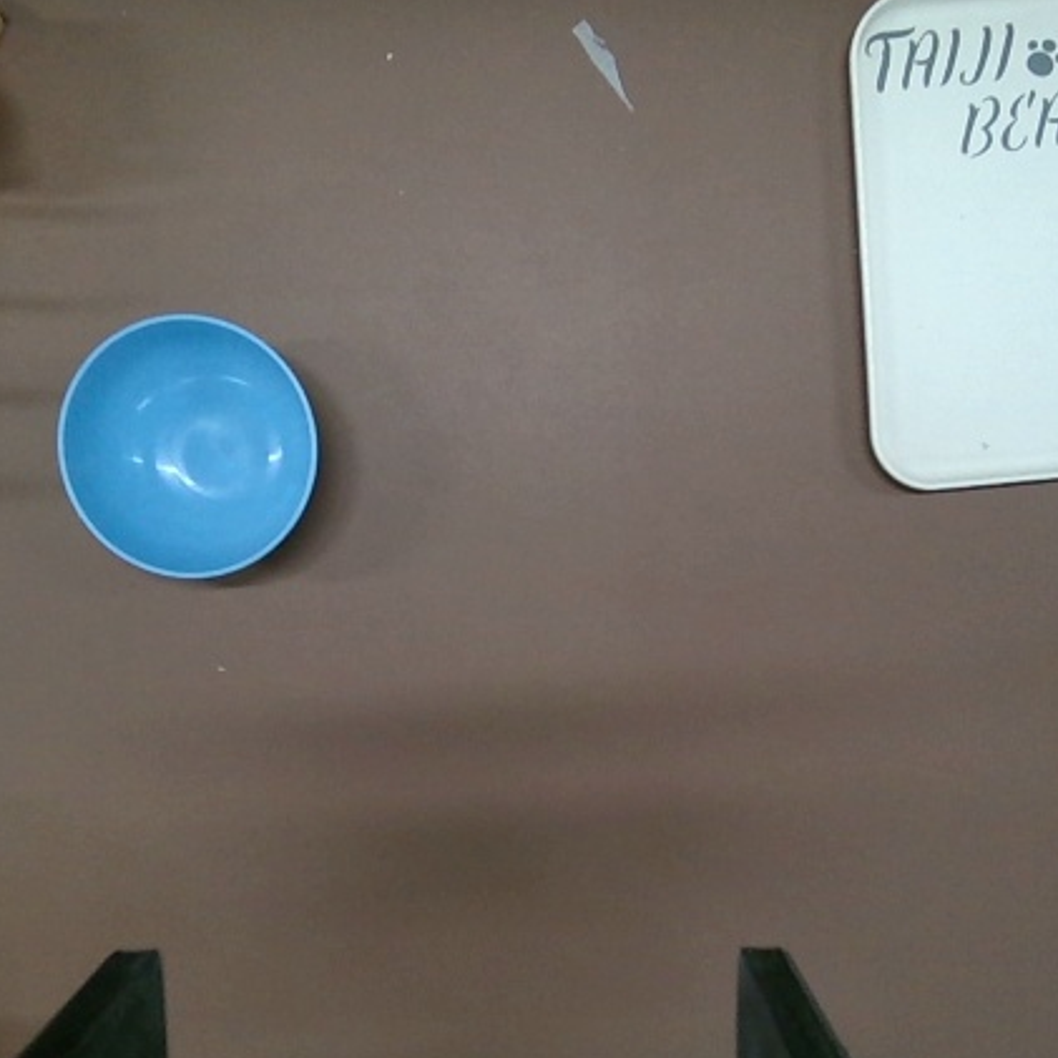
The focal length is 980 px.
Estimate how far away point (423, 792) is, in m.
0.568
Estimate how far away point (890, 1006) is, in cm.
57.8
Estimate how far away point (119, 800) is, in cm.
57.1
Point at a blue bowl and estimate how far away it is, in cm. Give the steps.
Location: (187, 438)
Edges: (188, 315), (188, 576)
Apparent size = 576 - 315 = 261 px
Real size ≈ 13.5 cm
Depth = focal length * real size / apparent size = 980 * 13.5 / 261 = 50.7 cm
